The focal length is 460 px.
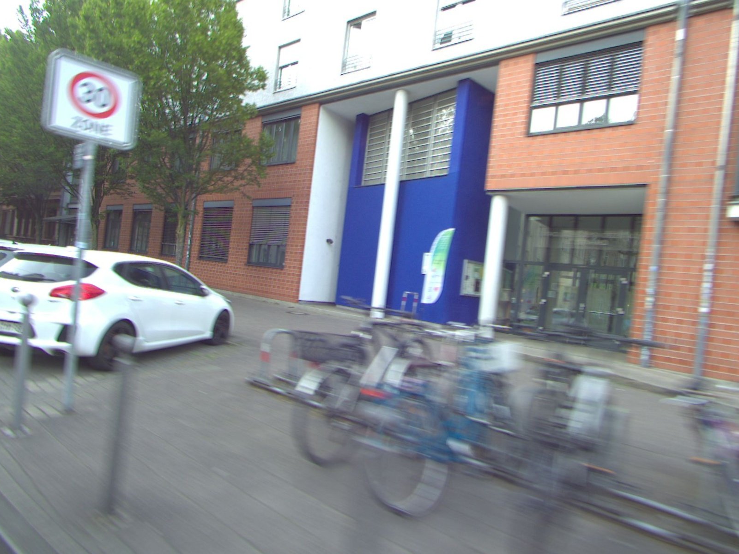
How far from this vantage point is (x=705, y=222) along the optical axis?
8885mm

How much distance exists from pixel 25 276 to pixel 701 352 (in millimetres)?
10859

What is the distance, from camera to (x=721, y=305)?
8.61 m

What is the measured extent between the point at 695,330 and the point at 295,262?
38.4 feet

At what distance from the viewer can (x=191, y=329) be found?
7369mm

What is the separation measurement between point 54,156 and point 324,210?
1008 centimetres

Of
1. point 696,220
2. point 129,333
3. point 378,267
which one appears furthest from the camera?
point 378,267

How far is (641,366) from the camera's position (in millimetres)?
9132

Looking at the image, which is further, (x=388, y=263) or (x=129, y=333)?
(x=388, y=263)

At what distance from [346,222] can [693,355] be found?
36.2 ft

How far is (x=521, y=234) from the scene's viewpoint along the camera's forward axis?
15.2 m

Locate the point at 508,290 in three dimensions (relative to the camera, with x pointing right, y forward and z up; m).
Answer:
(4.40, 14.47, -0.40)

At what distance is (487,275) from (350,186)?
6844 millimetres

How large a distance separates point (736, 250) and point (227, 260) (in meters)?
16.4

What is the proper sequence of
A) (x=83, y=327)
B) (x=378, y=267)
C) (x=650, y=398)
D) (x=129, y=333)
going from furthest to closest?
(x=378, y=267) → (x=650, y=398) → (x=129, y=333) → (x=83, y=327)

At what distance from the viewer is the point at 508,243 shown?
14705 mm

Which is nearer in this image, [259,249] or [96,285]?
[96,285]

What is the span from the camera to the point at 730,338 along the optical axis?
8.47 meters

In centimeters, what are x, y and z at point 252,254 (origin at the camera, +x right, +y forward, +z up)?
(-469, 1835, 88)

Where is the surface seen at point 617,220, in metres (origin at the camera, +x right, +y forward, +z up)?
(7.28, 13.47, 1.60)

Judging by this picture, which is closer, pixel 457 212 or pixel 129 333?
pixel 129 333

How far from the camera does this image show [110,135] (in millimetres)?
4024

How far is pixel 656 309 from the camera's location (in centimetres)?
923
